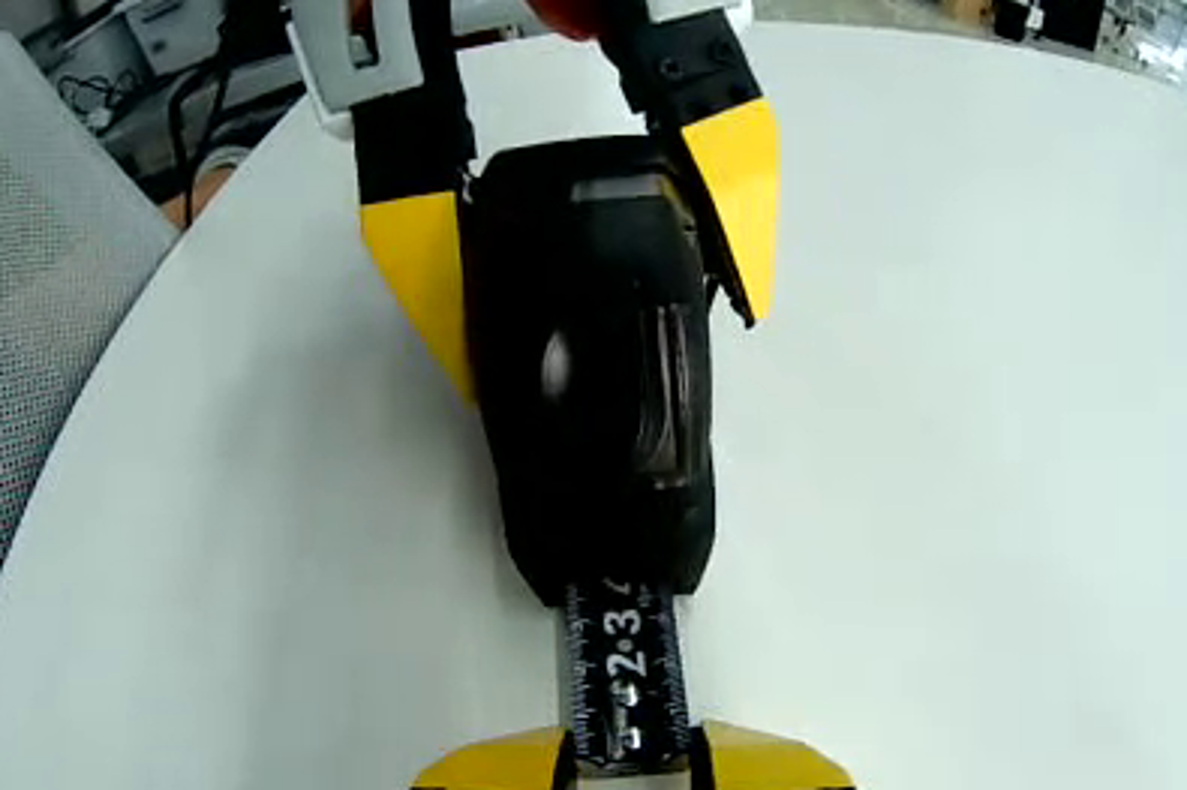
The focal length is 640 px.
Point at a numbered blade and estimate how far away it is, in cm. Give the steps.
Pixel: (620, 626)
Endpoints: (571, 681), (679, 672)
Size in the image = sqrt((679 - 571)^2 + (681 - 672)^2) = 108 px
Real size ≈ 2.1 cm
Depth = focal length * real size / size in the image = 640 * 2.1 / 108 = 12.4 cm
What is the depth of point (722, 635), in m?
0.140
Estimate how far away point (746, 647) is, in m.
0.137
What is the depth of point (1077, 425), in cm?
16.8
